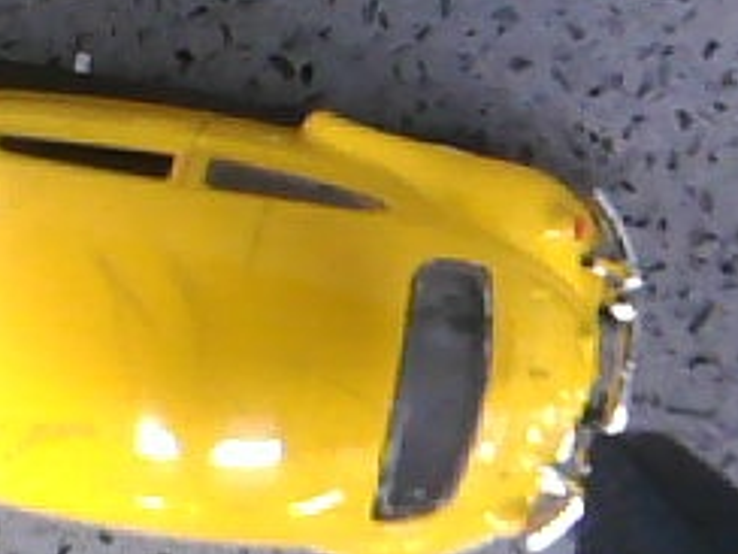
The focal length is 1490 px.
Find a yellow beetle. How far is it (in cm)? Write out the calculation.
Position in the image: (328, 334)
Endpoints: (88, 522), (160, 105)
Span in the image = √((160 - 88)² + (522 - 105)²) = 423 px
Actual span ≈ 4.4 cm
Distance = focal length · actual span / span in the image = 1490 · 4.4 / 423 = 15.5 cm
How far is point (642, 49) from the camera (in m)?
0.174
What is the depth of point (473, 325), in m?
0.152
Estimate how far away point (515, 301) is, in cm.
15.5
